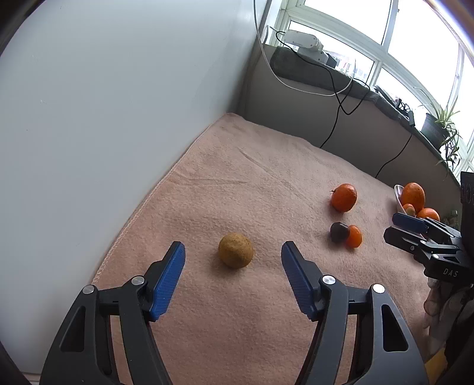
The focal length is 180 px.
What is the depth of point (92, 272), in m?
0.094
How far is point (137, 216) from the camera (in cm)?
14.0
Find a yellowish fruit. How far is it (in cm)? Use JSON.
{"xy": [236, 249], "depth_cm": 13.1}
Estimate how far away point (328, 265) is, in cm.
15.6
